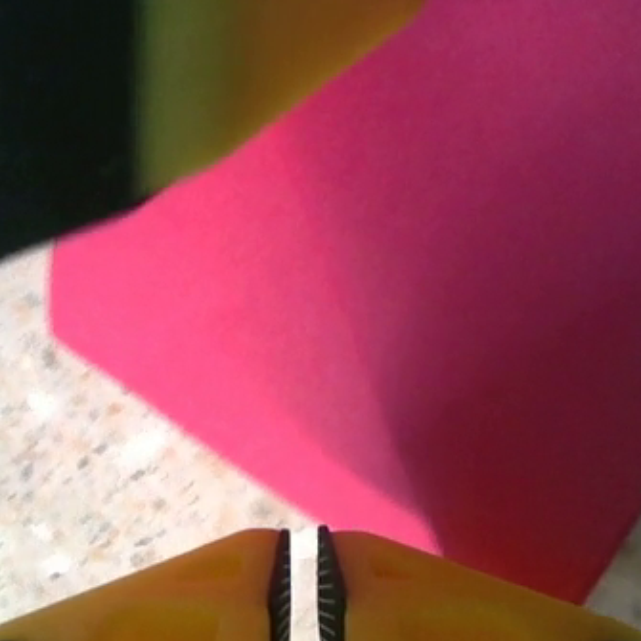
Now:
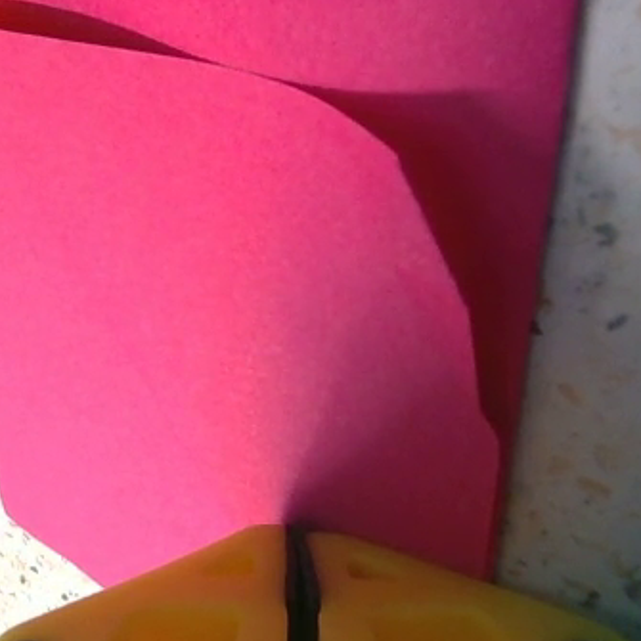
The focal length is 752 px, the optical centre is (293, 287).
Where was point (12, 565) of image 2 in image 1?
[73, 448]
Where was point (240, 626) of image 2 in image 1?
on the gripper
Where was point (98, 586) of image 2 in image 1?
[185, 458]
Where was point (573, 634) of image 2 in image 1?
on the gripper
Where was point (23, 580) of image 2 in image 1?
[86, 463]
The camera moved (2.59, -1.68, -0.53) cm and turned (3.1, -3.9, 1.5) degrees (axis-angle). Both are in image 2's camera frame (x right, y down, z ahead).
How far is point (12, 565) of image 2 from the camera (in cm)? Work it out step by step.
In image 1: (73, 448)
Lens distortion: small
Without the rotation = (73, 448) rotated by (-3.1, 3.9, -1.5) degrees = (130, 493)
Disparity in x = 130 - 12 = 118 px
Pixels from centre = 130 - 293 = -163 px
Depth = (focal length × move right - pixels from centre × move ahead) / disparity = (752 × 2.59 - (-163) × (-0.53)) / 118 = (1947.68 - 86.39) / 118 = 1861.29 / 118 = 15.8 cm
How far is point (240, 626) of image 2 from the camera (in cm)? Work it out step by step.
In image 1: it moves with the camera, so can't triangulate
Estimated depth ≈ 6.6 cm
